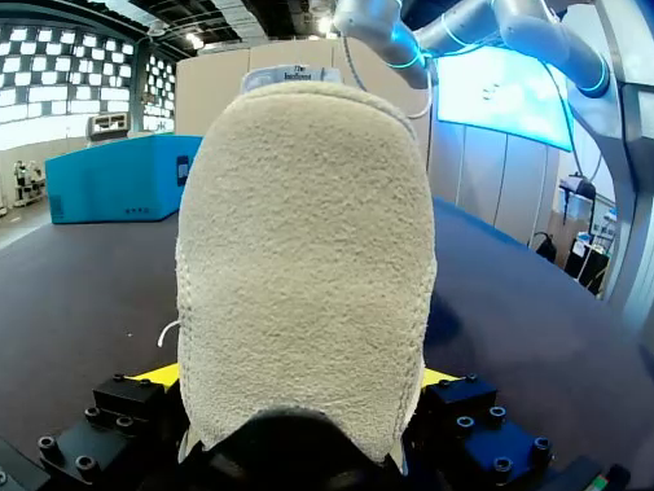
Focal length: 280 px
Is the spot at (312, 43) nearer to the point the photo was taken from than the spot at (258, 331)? nope
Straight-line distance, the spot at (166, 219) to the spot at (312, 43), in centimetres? about 229.3 centimetres
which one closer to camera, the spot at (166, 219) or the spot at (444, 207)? the spot at (166, 219)
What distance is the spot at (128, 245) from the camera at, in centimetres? about 28.1 centimetres
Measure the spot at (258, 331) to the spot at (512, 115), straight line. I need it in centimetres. about 208.0 centimetres
